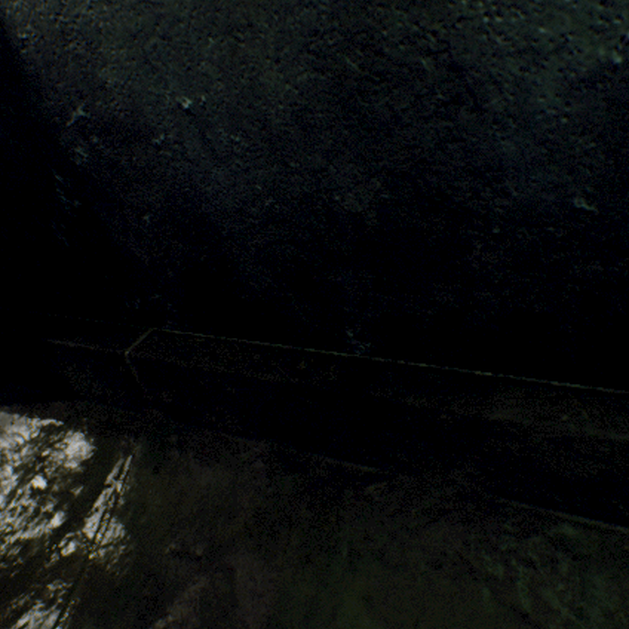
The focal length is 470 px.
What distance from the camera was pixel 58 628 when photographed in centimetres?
116

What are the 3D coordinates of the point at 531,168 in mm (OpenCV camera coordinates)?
(317, -214, 663)

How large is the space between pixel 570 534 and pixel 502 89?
787mm

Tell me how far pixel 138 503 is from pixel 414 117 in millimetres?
1098

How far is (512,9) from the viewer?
1.84ft

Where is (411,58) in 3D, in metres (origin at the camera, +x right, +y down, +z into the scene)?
(0.14, -0.36, 0.64)

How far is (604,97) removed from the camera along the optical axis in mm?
575

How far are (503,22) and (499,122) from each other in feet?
0.40

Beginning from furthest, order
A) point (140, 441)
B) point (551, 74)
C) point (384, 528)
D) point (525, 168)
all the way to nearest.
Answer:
1. point (140, 441)
2. point (384, 528)
3. point (525, 168)
4. point (551, 74)

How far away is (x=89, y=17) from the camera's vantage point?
0.82 m

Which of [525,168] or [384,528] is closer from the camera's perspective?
[525,168]

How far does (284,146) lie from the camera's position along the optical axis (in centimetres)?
81

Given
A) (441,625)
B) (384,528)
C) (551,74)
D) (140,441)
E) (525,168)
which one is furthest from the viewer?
(140,441)

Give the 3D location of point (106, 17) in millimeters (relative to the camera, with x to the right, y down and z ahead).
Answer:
(-352, -510, 808)

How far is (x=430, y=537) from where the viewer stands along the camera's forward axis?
938 mm

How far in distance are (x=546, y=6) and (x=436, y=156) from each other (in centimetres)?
23

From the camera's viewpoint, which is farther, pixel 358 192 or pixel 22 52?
pixel 22 52

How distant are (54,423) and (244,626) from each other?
82cm

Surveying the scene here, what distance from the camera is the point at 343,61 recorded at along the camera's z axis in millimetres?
685

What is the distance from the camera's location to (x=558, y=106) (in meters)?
0.60

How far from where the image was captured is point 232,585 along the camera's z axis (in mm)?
1056

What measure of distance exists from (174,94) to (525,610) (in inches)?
43.3

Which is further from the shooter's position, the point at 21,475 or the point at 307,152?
the point at 21,475
